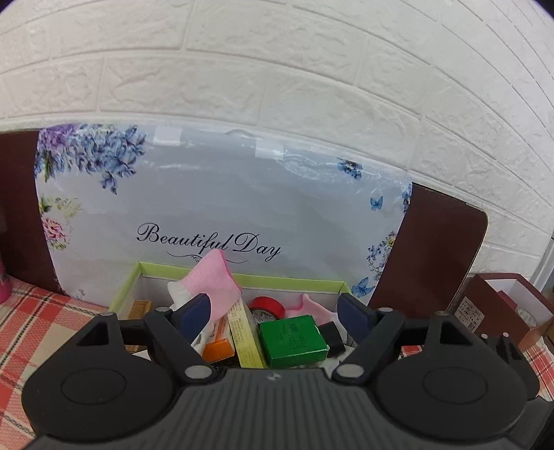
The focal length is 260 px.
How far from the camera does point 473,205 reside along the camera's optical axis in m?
0.322

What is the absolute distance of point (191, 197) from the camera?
265 millimetres

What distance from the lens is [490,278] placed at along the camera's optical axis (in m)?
0.402

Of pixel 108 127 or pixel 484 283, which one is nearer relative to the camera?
pixel 108 127

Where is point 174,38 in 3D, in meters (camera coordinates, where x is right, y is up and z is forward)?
(-0.107, 0.211, 0.203)

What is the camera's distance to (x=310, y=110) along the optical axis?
0.259m

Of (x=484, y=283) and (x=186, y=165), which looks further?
(x=484, y=283)

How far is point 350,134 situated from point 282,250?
161mm

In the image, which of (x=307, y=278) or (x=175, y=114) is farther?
(x=307, y=278)

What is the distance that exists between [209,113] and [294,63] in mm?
108

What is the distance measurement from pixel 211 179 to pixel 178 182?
3.6 centimetres

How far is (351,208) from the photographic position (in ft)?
0.959

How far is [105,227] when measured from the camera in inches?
10.42

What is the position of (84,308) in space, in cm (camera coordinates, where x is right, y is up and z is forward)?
(-28.3, -11.1, 29.7)

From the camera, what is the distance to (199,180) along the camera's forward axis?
258 mm

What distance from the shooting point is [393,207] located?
0.977 ft

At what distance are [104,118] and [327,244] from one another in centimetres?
31.1

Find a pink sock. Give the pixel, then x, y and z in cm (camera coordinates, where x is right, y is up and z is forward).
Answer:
[216, 284], at (-5.6, -5.0, 24.8)
